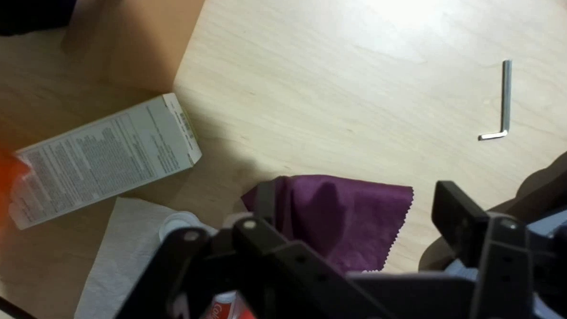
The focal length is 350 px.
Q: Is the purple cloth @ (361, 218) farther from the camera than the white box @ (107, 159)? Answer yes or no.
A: Yes
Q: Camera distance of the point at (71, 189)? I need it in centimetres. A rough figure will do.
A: Somewhere near 24 cm.
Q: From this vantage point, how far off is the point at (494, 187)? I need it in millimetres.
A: Close to 282 mm.
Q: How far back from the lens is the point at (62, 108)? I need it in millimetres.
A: Close to 262 mm.
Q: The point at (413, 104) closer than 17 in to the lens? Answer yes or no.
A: Yes
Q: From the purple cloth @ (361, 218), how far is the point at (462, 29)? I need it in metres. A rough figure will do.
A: It comes to 0.16 m.
